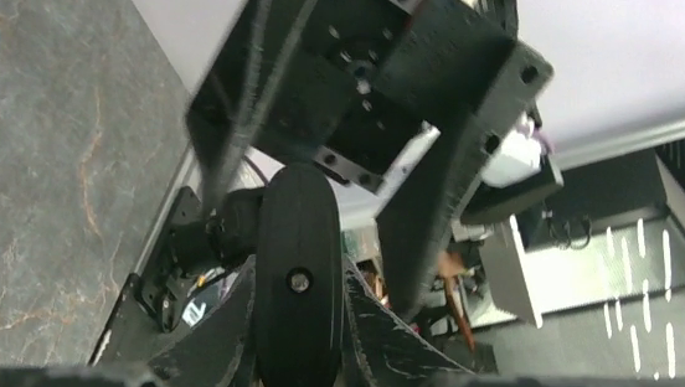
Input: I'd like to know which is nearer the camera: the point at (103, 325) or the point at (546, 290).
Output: the point at (103, 325)
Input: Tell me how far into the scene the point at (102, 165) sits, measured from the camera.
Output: 56.9 centimeters
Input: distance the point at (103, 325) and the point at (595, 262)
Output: 429.8 centimeters
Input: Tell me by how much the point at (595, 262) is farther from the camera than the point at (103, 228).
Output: 366.6 centimeters
